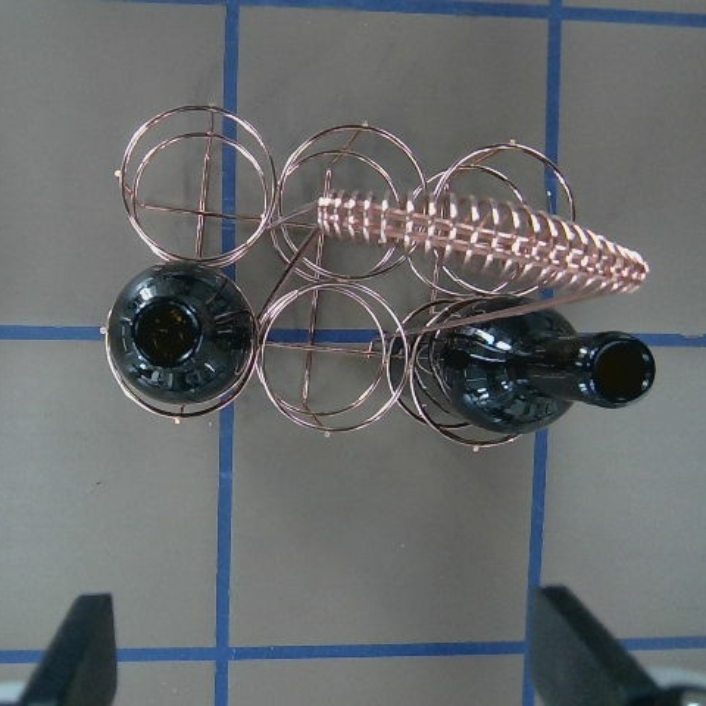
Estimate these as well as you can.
### Which side would I find the bottle at (183,324) on relative to my fingers, left or right?
Left

### what's the forward distance to the bottle at (183,324) from the fingertips along the approach axis
No need to be exact.
9 cm

